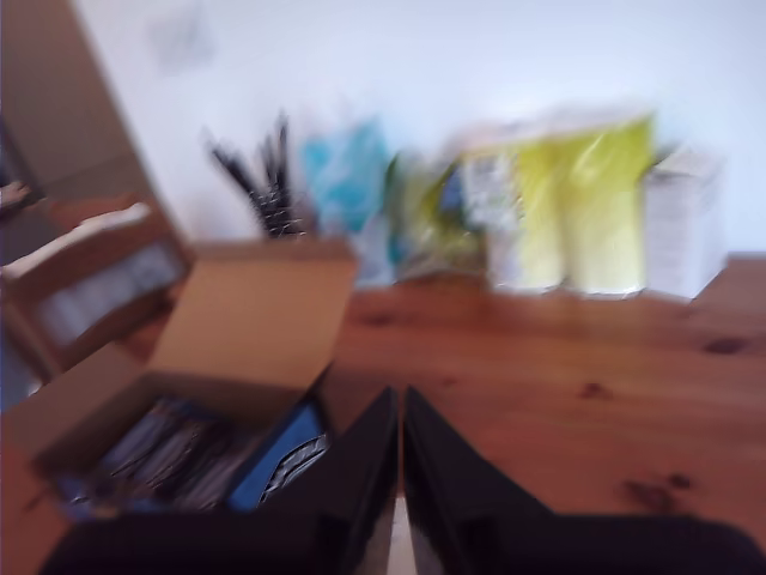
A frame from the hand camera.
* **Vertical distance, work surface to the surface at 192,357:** 9.7 centimetres.
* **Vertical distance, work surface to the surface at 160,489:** 3.2 centimetres.
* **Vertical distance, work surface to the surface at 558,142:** 19.8 centimetres.
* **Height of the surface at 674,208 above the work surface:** 11.3 centimetres.
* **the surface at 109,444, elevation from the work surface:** 4.6 centimetres.
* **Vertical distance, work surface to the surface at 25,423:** 11.0 centimetres.
